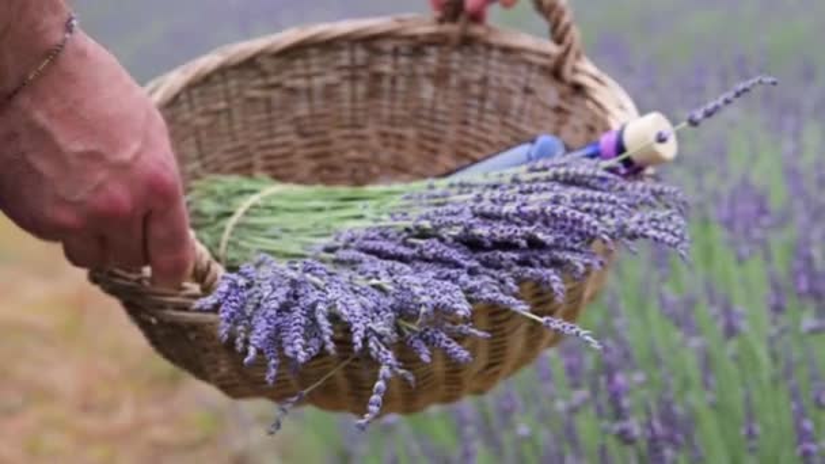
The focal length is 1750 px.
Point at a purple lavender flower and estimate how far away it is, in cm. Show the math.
Position in the image: (376, 398)
Opposite edges: (362, 429), (388, 366)
Size in pixels = sqrt((388 - 362)^2 + (429 - 366)^2) = 68 px
Physical size ≈ 4.1 cm
Distance = focal length * physical size / size in pixels = 1750 * 4.1 / 68 = 105.5 cm
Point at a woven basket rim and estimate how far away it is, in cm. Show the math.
Position in the image: (376, 30)
Opposite edges: (152, 79), (632, 99)
Size in pixels = sqrt((632 - 152)^2 + (99 - 79)^2) = 480 px
Physical size ≈ 43.3 cm
Distance = focal length * physical size / size in pixels = 1750 * 43.3 / 480 = 157.9 cm
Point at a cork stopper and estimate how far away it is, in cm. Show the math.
Position in the image: (650, 140)
Opposite edges: (622, 128), (675, 152)
Size in pixels = sqrt((675 - 622)^2 + (152 - 128)^2) = 58 px
Physical size ≈ 4.2 cm
Distance = focal length * physical size / size in pixels = 1750 * 4.2 / 58 = 126.7 cm
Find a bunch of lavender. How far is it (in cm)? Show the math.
Position in the image: (418, 253)
Opposite edges: (198, 305), (772, 82)
Size in pixels = sqrt((772 - 198)^2 + (305 - 82)^2) = 616 px
Physical size ≈ 42.4 cm
Distance = focal length * physical size / size in pixels = 1750 * 42.4 / 616 = 120.5 cm
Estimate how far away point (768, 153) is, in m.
2.045
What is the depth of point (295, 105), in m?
1.654
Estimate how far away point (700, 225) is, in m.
1.945
